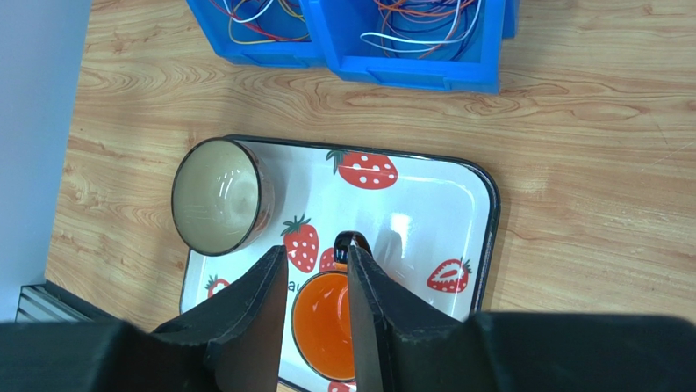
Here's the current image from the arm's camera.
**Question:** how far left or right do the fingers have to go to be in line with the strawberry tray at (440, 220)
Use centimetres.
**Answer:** 11.5 centimetres right.

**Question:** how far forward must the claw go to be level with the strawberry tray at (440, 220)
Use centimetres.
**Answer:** 13.6 centimetres more.

